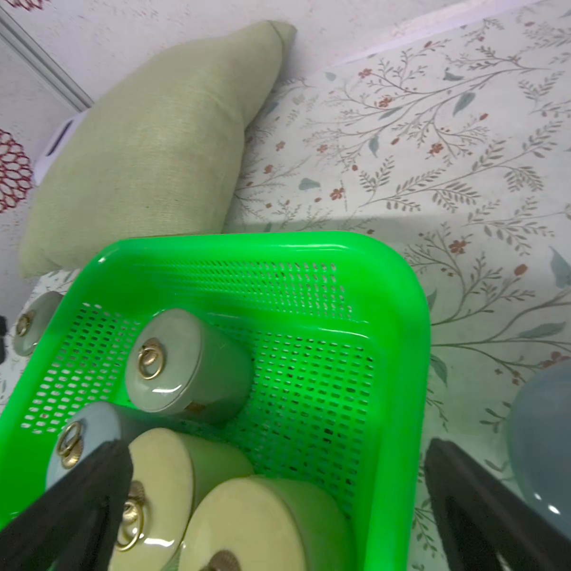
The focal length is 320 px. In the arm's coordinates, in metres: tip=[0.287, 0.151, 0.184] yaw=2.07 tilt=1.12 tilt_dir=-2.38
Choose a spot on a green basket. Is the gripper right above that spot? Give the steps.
Green basket: at (317, 298)
Going straight down, the gripper lands at: (398, 489)
Gap right in the picture ≈ -0.033 m
Gap up in the picture ≈ 0.128 m
Picture right, in the arm's axes = (cos(yaw), sin(yaw)) = (cos(2.07), sin(2.07)) = (-0.479, 0.878)
Picture up, in the arm's axes = (-sin(yaw), cos(yaw)) = (-0.878, -0.479)
Move = gap right · picture right + gap up · picture up = -0.033 · (-0.479, 0.878) + 0.128 · (-0.878, -0.479) = (-0.097, -0.090) m
New position = tip + move = (0.287, 0.151) + (-0.097, -0.090) = (0.190, 0.061) m
Distance to move = √((-0.097)² + (-0.090)²) = 0.132 m
Lined up (within 0.02 m)? 0.132 ≥ 0.02, so no
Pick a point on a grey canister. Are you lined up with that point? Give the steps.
Grey canister: at (187, 367)
Going straight down, the gripper lands at: (398, 489)
Gap right in the picture ≈ -0.120 m
Gap up in the picture ≈ 0.070 m
Picture right, in the arm's axes = (cos(yaw), sin(yaw)) = (cos(2.07), sin(2.07)) = (-0.479, 0.878)
Picture up, in the arm's axes = (-sin(yaw), cos(yaw)) = (-0.878, -0.479)
Move = gap right · picture right + gap up · picture up = -0.120 · (-0.479, 0.878) + 0.070 · (-0.878, -0.479) = (-0.004, -0.139) m
New position = tip + move = (0.287, 0.151) + (-0.004, -0.139) = (0.283, 0.012) m
Distance to move = √((-0.004)² + (-0.139)²) = 0.139 m
Lined up (within 0.02 m)? 0.139 ≥ 0.02, so no
